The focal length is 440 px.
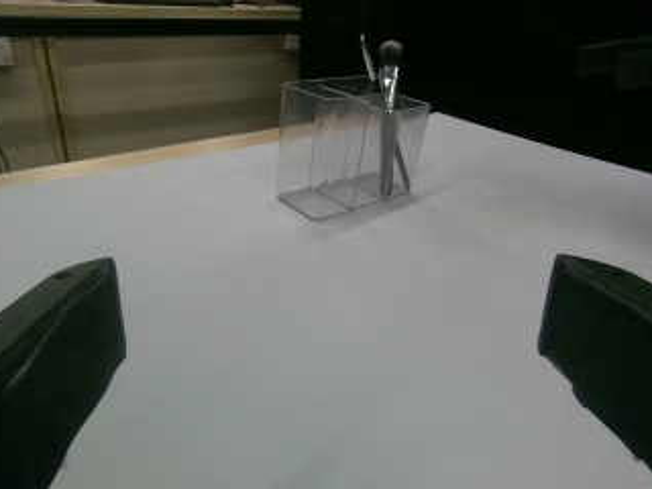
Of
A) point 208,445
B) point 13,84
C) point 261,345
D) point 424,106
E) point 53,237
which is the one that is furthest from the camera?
point 13,84

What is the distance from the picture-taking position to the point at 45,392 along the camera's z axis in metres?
0.061

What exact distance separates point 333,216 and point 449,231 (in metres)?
0.098

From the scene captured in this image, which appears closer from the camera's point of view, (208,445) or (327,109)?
(208,445)

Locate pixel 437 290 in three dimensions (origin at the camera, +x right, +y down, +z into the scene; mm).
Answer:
(74, 31, 305)

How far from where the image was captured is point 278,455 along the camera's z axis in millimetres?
186

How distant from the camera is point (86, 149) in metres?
1.437

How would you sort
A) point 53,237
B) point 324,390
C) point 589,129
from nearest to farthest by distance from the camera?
point 324,390 < point 53,237 < point 589,129

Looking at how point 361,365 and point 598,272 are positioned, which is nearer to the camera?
point 598,272

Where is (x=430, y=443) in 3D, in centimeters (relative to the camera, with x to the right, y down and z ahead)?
(4.7, 8.9, 20.3)

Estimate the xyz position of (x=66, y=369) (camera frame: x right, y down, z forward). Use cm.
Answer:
(-4.1, 2.0, 6.6)

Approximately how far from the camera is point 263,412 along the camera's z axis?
20.3 cm

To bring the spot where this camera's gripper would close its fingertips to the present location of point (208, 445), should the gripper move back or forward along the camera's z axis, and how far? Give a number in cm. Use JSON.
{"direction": "forward", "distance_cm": 7.1}

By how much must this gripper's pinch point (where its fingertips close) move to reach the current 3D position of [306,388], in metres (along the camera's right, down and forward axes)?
(-0.010, 0.064, 0.105)

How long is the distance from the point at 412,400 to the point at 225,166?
1.014 ft

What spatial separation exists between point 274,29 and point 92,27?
20.17 inches

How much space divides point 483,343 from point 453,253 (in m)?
0.099

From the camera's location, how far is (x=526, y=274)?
13.28 inches

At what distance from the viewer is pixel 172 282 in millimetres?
278

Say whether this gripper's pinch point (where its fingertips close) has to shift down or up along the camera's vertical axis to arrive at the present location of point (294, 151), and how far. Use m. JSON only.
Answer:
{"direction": "up", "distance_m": 0.084}

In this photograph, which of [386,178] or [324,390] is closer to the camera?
[324,390]

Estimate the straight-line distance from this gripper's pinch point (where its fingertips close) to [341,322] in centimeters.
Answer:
15.6

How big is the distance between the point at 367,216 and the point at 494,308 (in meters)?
0.134

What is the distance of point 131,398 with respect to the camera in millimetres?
199

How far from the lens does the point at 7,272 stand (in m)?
0.264

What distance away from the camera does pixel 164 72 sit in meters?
1.492

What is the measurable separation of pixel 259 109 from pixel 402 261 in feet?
5.333
